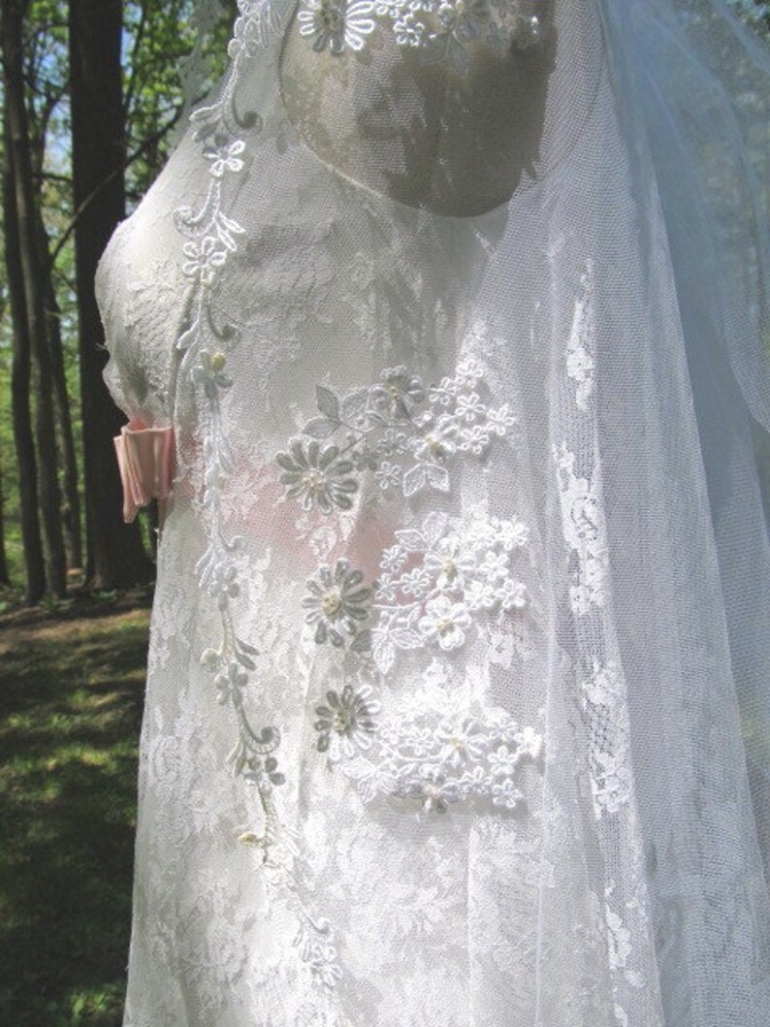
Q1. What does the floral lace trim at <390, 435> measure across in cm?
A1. 5.2

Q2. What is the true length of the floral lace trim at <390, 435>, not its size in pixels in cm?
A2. 10.4

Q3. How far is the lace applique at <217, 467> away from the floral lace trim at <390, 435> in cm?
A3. 8.0

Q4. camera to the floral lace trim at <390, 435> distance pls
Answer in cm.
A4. 63.7

